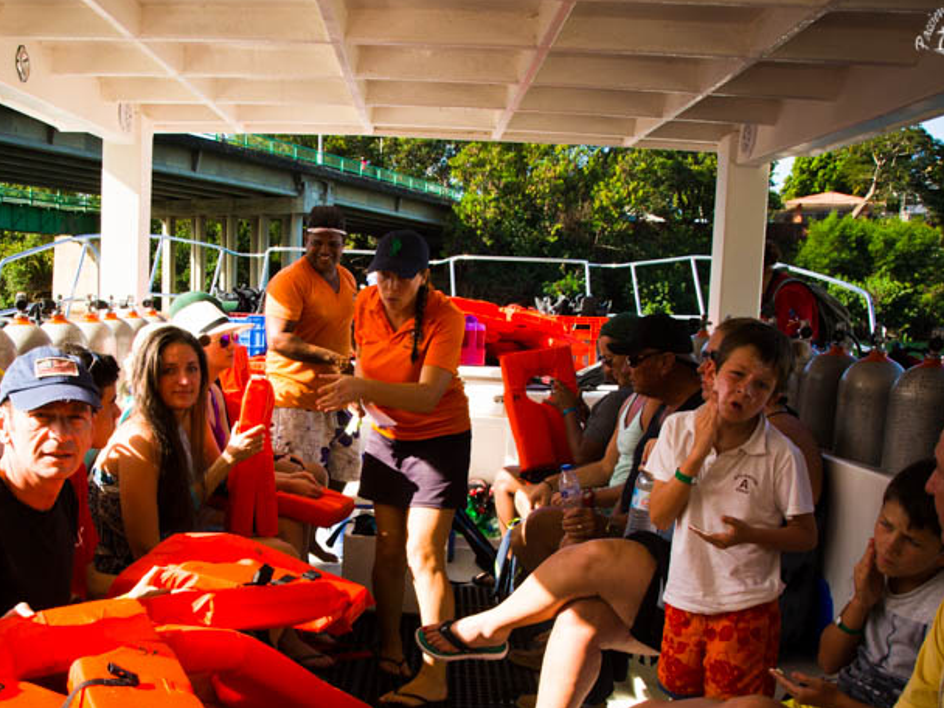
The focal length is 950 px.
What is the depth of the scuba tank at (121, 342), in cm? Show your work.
Edge pixels: (106, 311), (123, 367)
Physical size ≈ 34.8 cm
Size in the image = sqrt((123 - 106)^2 + (367 - 311)^2) = 59 px
Depth = focal length * physical size / size in the image = 950 * 34.8 / 59 = 560.3 cm
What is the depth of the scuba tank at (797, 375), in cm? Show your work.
Edge pixels: (801, 338), (793, 410)
Physical size ≈ 32.8 cm
Size in the image = sqrt((801 - 793)^2 + (410 - 338)^2) = 72 px
Depth = focal length * physical size / size in the image = 950 * 32.8 / 72 = 432.8 cm
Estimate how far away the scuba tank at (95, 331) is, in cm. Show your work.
Edge pixels: (88, 309), (107, 354)
Physical size ≈ 28.3 cm
Size in the image = sqrt((107 - 88)^2 + (354 - 309)^2) = 49 px
Depth = focal length * physical size / size in the image = 950 * 28.3 / 49 = 548.7 cm
